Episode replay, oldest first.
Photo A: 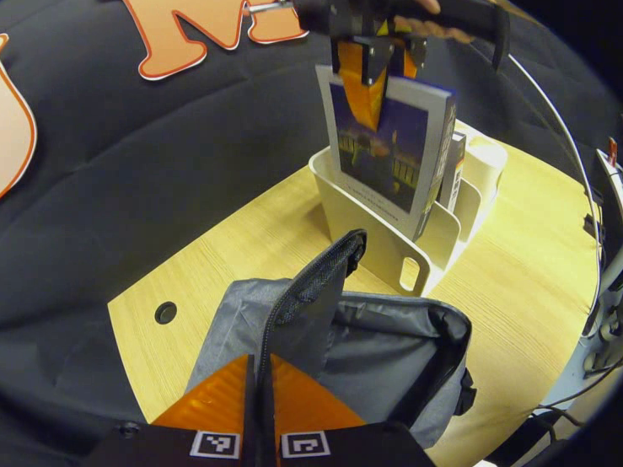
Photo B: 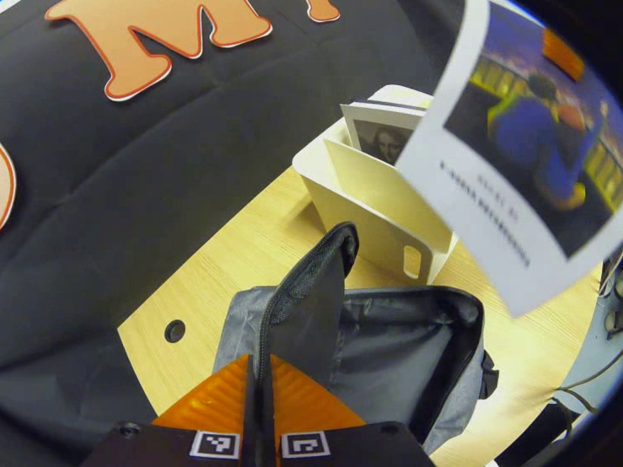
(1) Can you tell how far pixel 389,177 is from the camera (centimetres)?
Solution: 38.4 centimetres
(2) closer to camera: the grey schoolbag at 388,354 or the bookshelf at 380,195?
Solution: the grey schoolbag
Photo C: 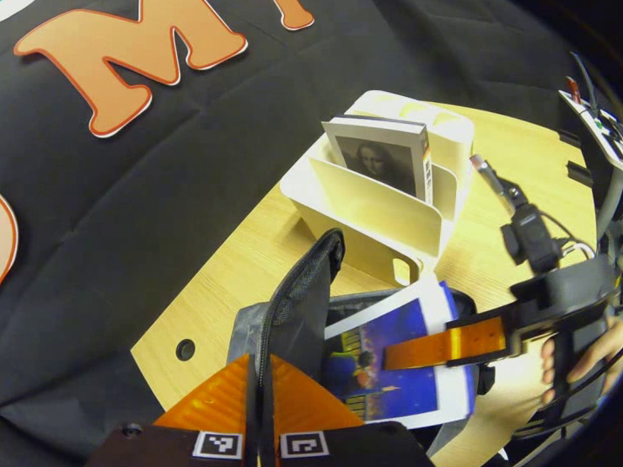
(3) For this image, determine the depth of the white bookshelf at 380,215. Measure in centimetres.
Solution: 45.3 centimetres
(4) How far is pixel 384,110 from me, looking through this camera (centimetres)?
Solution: 48.4 centimetres
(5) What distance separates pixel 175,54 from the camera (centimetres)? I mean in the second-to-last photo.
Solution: 31.0 centimetres
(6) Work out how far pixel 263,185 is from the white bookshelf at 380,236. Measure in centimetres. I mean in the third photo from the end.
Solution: 36.5 centimetres
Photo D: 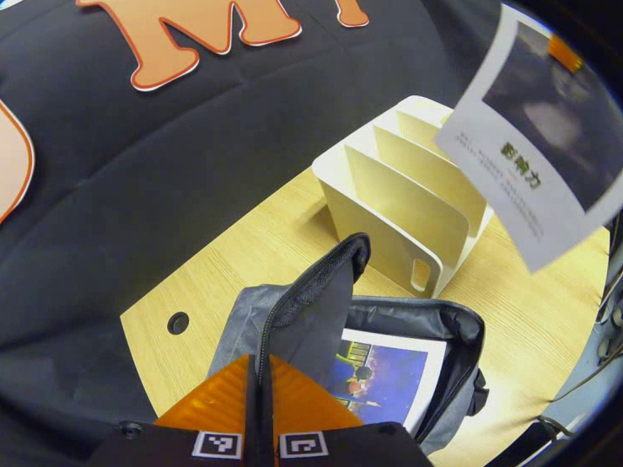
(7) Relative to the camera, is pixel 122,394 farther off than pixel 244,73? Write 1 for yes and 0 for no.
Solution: 1
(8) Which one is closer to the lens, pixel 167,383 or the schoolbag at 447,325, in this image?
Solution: the schoolbag at 447,325
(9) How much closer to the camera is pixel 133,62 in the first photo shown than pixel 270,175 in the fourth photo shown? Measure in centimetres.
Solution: 35.6 centimetres
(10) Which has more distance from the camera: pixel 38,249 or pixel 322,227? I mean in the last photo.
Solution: pixel 322,227
